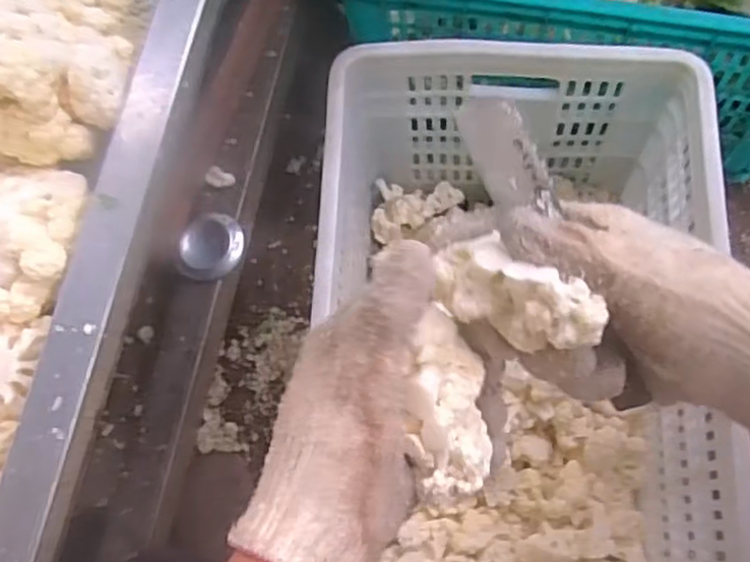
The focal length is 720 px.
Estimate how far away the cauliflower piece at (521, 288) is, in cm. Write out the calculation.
Opposite edges: (436, 252), (599, 343)
True size ≈ 8.1 cm
Apparent size = sqrt((599 - 436)^2 + (343 - 252)^2) = 187 px
Distance = focal length * true size / apparent size = 720 * 8.1 / 187 = 31.2 cm
